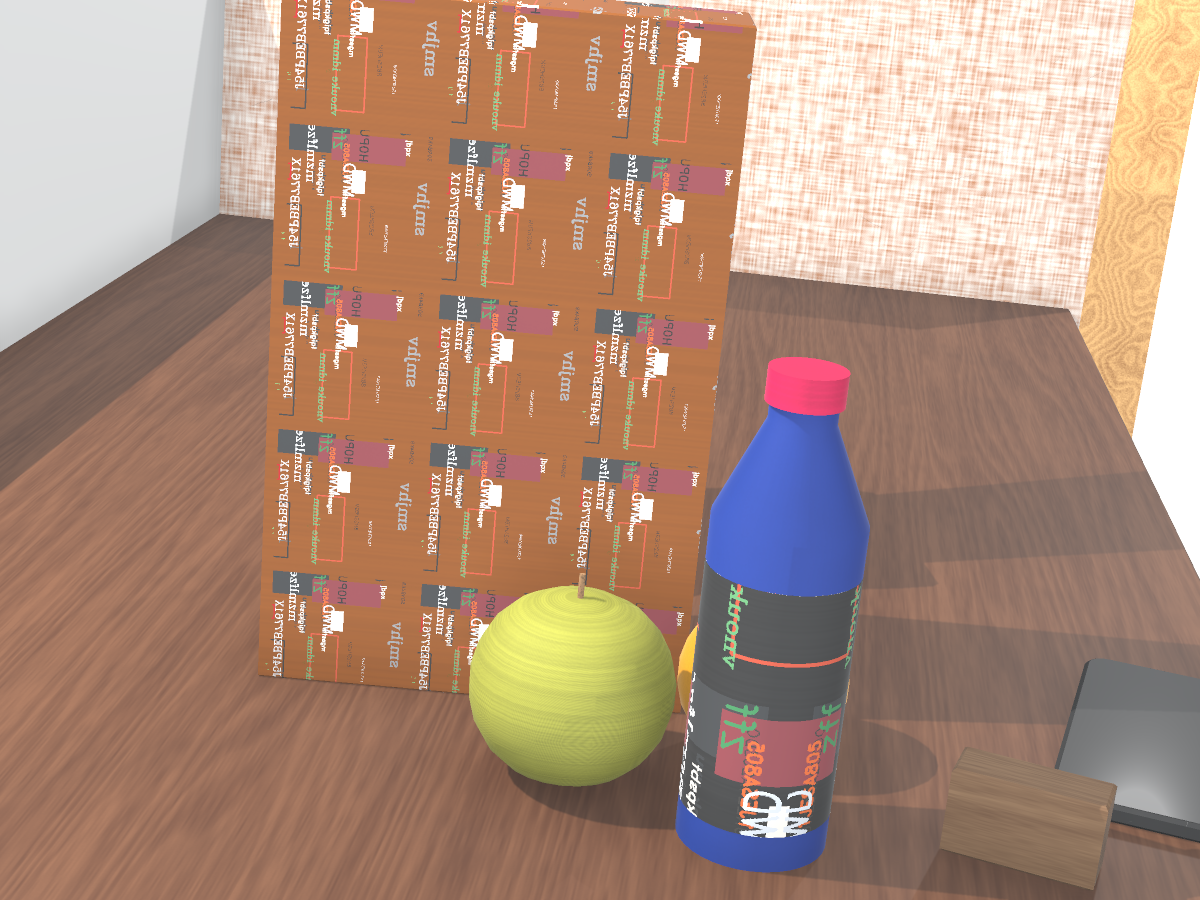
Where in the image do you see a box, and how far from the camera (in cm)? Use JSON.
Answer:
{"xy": [491, 319], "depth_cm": 80.2}

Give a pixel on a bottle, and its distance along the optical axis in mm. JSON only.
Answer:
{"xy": [775, 633], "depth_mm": 704}

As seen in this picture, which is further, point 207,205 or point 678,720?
point 207,205

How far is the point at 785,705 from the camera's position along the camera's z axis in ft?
2.339

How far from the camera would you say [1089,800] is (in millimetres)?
736

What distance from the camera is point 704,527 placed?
1.085 m

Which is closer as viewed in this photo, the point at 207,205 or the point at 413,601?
the point at 413,601

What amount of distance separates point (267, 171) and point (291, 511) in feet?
3.107

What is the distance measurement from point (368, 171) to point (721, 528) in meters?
0.212

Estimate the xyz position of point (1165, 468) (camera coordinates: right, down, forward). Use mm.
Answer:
(682, 22, 2328)

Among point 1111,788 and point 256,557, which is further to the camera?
point 256,557

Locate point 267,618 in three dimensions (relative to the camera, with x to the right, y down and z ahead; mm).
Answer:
(-146, 74, 847)

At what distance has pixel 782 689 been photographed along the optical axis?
27.98 inches

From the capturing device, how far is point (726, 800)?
729 millimetres

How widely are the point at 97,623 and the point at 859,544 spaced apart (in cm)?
38.1

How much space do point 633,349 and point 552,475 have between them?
0.066m

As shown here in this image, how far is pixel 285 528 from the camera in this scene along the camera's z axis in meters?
0.834

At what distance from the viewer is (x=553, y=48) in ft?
2.515

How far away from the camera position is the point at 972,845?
75.6cm
